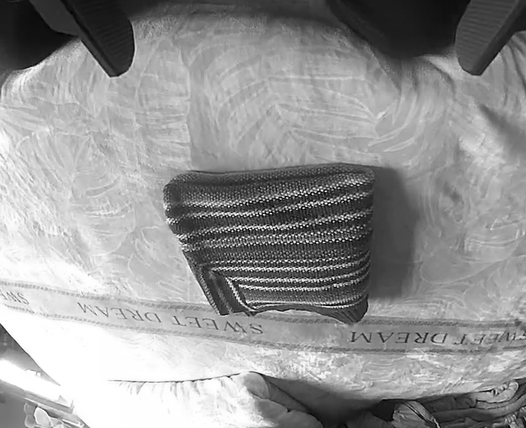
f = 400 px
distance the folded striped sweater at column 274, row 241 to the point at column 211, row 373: 623 mm.
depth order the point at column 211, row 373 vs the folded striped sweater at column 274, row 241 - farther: The point at column 211, row 373.
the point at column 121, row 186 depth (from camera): 565 mm.
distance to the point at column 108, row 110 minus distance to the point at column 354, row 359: -373 mm.
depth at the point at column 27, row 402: 1856 mm.
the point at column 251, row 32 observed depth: 394 mm.
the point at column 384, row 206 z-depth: 527 mm.
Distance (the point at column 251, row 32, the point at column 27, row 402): 2409 mm.
